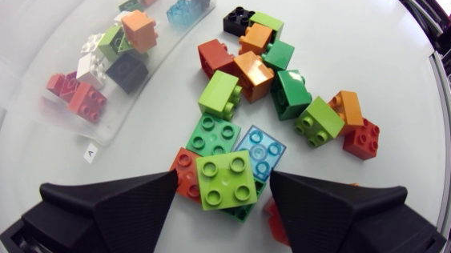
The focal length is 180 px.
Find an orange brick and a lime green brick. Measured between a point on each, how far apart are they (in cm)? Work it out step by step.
Orange brick: pixel (138, 24), depth ≈ 11.2 cm
Lime green brick: pixel (224, 169), depth ≈ 10.1 cm
Gap in the image plane ≈ 12.2 cm
Depth gap = 11.2 - 10.1 = 1.1 cm
Distance = √(gap in the image plane² + depth gap²) = √(12.2² + 1.1²) = 12.2 cm
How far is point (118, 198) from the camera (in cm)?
5.0
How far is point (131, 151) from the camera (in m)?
0.149
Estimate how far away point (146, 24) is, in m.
0.120
